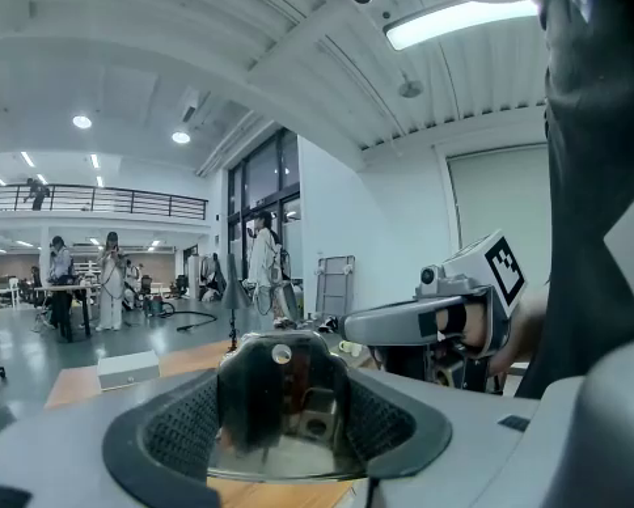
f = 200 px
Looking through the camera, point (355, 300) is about 2.81m away.
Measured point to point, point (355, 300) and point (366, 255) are 0.65m apart.
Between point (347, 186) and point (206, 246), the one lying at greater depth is point (206, 246).
